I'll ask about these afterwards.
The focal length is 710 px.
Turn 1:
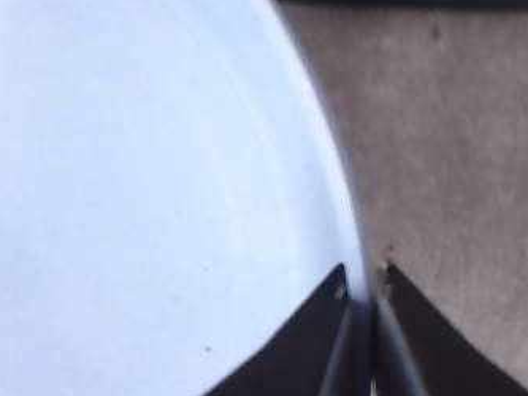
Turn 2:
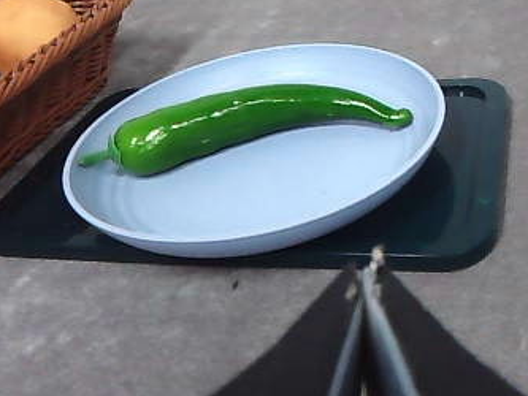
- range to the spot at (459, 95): 40.8 centimeters.
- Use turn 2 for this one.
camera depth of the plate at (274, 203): 36.0 centimeters.
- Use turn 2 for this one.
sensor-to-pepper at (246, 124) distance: 39.9 centimeters.
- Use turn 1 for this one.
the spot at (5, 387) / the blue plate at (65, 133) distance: 7.7 centimeters.
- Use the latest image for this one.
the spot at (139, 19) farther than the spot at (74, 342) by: 31.0 centimeters.
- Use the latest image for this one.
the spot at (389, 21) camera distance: 52.2 centimeters.
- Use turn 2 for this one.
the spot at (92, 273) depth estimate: 35.9 centimeters.
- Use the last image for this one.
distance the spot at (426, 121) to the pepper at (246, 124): 10.0 centimeters.
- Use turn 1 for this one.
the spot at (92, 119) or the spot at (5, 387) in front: The spot at (92, 119).
